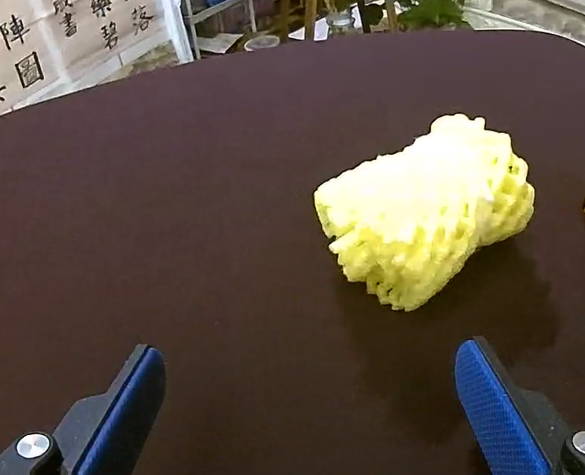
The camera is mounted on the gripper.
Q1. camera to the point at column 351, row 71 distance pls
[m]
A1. 0.271 m

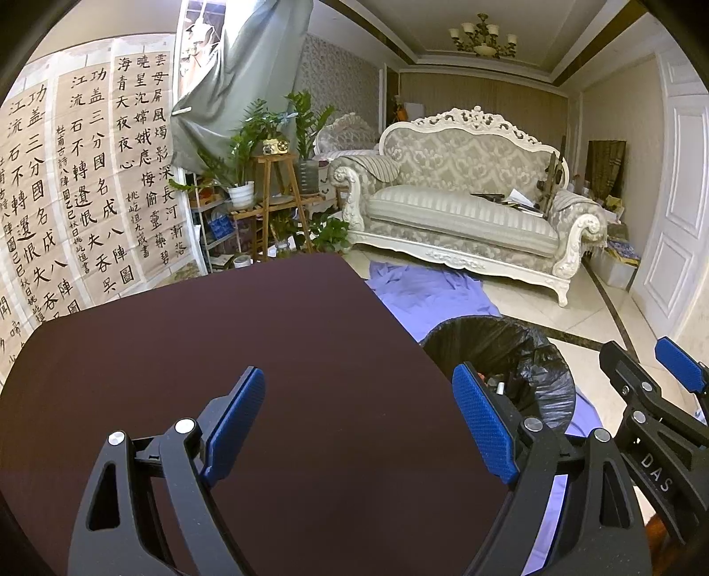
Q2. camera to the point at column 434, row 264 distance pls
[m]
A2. 1.783 m

